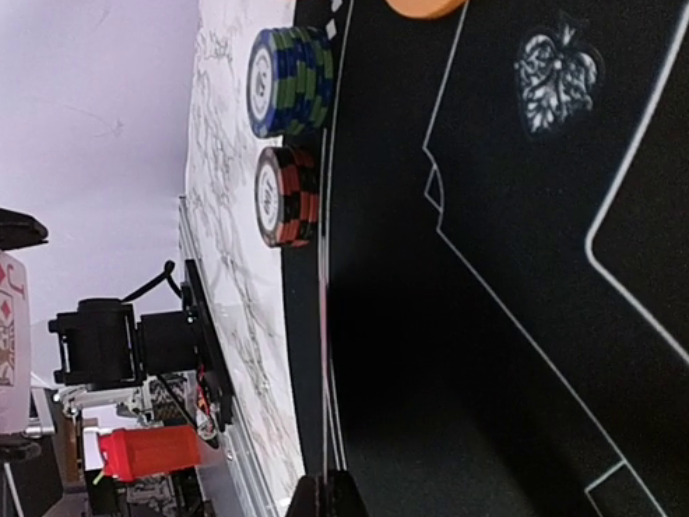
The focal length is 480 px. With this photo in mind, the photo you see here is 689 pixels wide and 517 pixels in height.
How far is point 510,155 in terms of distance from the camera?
0.09 m

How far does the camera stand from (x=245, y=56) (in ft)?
0.87

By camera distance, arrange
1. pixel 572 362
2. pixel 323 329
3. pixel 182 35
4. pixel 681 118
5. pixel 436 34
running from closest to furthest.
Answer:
pixel 681 118, pixel 572 362, pixel 436 34, pixel 323 329, pixel 182 35

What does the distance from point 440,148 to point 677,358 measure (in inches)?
2.69

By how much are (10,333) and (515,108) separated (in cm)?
15.9

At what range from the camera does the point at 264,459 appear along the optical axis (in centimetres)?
30.1

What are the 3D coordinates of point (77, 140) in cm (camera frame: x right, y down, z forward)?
(-32.6, -14.4, 51.5)

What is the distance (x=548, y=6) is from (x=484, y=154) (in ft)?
0.11

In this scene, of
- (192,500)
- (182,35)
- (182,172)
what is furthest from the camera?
(192,500)

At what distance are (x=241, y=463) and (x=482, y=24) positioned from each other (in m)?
0.39

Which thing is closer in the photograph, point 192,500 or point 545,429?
point 545,429

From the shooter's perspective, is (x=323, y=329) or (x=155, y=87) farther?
(x=155, y=87)

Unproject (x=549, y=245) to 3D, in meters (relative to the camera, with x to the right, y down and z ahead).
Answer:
(0.037, -0.002, 0.081)

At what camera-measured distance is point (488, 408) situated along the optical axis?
0.322 feet

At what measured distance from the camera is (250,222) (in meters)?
0.28

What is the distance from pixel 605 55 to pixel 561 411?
6.2 cm

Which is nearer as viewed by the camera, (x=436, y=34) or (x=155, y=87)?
(x=436, y=34)

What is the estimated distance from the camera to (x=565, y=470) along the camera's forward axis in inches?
3.07

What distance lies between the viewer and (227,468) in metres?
0.46

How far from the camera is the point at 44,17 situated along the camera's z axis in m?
0.40

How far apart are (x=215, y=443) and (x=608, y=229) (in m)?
0.47

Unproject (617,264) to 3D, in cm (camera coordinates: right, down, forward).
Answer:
(4.3, 0.1, 6.8)

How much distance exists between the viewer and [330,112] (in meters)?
0.16
